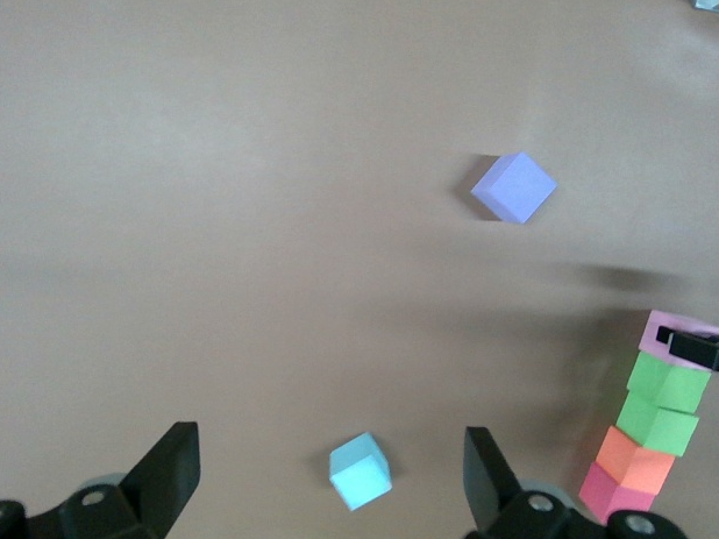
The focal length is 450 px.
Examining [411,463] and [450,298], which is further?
[411,463]

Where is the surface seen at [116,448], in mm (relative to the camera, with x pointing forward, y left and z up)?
(618, 337, -249)

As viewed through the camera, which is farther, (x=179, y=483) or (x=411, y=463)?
(x=411, y=463)

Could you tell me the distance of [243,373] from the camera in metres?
0.608

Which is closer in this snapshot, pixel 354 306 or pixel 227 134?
pixel 227 134

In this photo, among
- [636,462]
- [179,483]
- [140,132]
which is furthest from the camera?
[636,462]

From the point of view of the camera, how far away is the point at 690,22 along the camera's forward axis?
0.563m

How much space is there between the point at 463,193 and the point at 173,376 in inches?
17.91

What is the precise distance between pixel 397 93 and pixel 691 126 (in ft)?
1.275

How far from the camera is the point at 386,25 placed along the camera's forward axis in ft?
1.785

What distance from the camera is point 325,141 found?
1.847 ft

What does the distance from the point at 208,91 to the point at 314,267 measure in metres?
0.249

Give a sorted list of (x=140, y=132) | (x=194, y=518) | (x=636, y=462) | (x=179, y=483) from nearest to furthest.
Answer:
1. (x=179, y=483)
2. (x=140, y=132)
3. (x=636, y=462)
4. (x=194, y=518)

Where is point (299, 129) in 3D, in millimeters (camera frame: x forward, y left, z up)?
(559, 74, 172)

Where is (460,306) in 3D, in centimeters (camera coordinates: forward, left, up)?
(60.9, -13.6, -5.0)

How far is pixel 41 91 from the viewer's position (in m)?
0.534

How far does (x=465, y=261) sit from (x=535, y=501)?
1.670 feet

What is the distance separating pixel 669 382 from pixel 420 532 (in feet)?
1.347

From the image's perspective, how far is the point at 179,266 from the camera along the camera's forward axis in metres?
0.579

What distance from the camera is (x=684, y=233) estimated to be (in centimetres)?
61.0

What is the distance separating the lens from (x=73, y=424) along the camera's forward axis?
608mm

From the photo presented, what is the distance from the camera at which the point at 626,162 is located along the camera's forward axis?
58.9cm

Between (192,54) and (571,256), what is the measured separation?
0.545m
